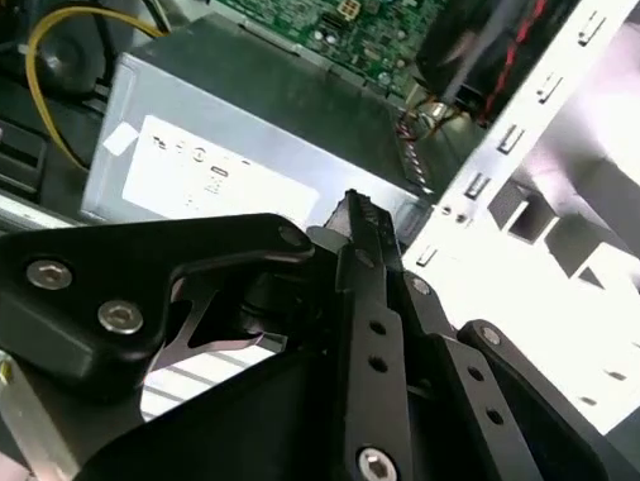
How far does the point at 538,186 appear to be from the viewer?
0.375 m

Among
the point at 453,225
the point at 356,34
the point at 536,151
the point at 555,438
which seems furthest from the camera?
the point at 536,151

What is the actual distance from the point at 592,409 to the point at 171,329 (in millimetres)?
529

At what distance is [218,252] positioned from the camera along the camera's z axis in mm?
100

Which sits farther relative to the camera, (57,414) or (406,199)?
(406,199)

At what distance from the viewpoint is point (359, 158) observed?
8.80 inches

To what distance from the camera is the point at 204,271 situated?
9.6cm

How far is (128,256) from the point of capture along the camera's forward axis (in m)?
0.088

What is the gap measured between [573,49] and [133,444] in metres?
0.181

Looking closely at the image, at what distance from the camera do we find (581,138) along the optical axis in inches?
13.98

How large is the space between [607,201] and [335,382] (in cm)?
32.9

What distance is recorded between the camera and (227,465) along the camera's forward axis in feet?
0.211

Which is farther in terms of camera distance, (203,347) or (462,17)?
(462,17)

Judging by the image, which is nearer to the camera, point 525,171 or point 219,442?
point 219,442

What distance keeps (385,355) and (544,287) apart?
15.10 inches

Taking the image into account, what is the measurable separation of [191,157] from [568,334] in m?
0.387

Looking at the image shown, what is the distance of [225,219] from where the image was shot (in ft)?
0.368

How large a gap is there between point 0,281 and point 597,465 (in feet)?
0.337

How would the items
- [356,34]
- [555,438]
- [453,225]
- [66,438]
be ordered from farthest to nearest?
1. [356,34]
2. [453,225]
3. [555,438]
4. [66,438]

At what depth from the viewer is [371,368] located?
0.083m

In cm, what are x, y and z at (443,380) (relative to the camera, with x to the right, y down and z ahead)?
(2.3, 2.6, 9.3)

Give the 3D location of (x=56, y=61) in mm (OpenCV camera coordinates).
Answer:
(-182, -123, 347)

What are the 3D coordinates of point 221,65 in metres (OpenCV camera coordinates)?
(-0.046, -0.083, 0.240)
